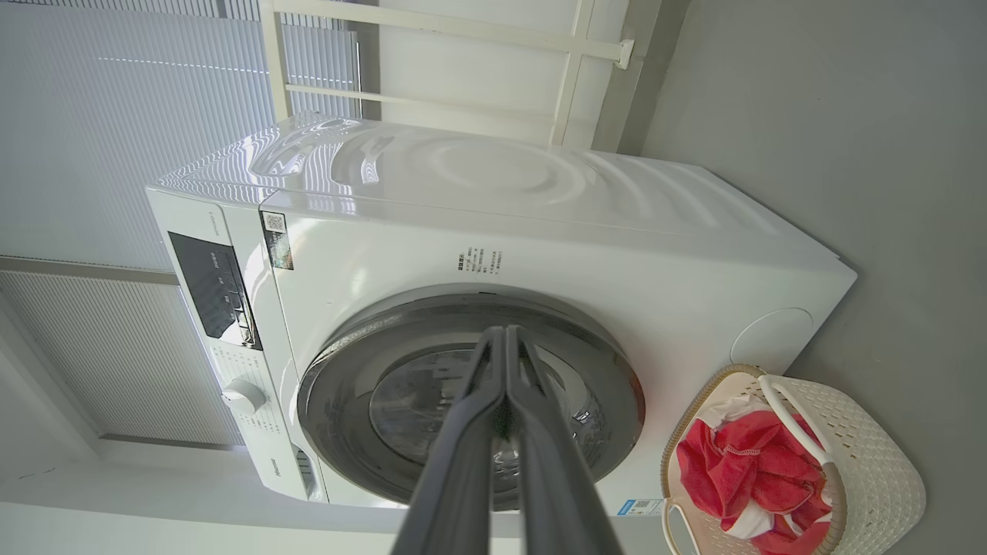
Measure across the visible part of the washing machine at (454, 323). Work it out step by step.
Actual size ≈ 78.0 cm
Edges: (184, 294), (792, 360)
Size in pixels = sqrt((792 - 184)^2 + (360 - 294)^2) = 612 px
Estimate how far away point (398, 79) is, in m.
1.142
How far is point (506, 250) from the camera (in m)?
0.405
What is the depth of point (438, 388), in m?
0.518
